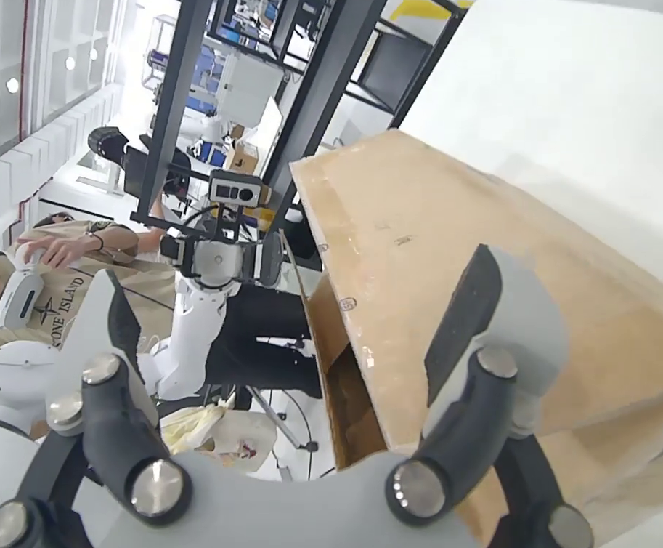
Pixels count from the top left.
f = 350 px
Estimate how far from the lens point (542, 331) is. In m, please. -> 0.081 m.
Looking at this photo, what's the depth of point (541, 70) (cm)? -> 40.1 cm.
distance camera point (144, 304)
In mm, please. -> 938 mm.
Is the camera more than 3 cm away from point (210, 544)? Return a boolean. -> True
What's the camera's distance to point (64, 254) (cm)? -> 85.1 cm.
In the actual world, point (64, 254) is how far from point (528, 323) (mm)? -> 1066 mm.
